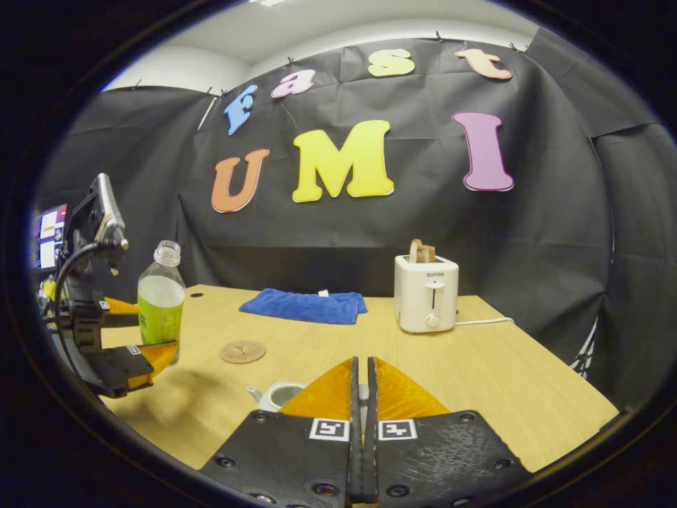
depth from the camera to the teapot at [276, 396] Somewhere near 186 millimeters.
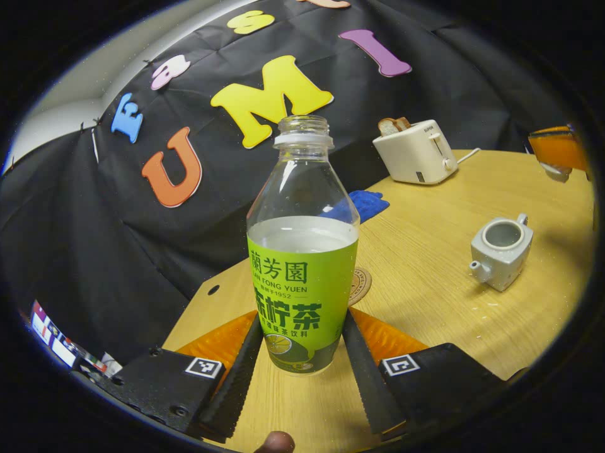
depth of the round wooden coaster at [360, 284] Somewhere near 269 millimeters.
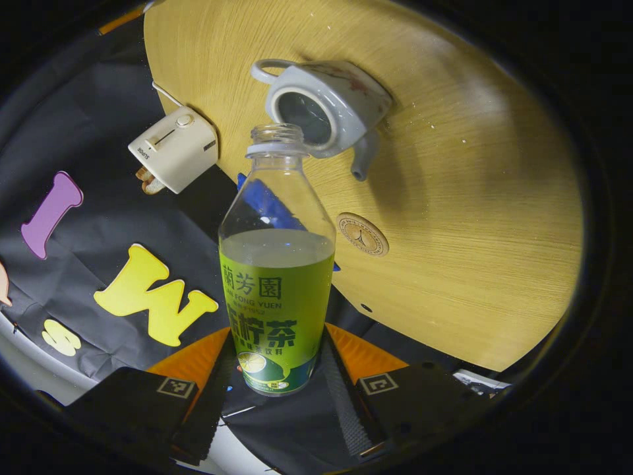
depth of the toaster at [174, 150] Somewhere near 278 millimeters.
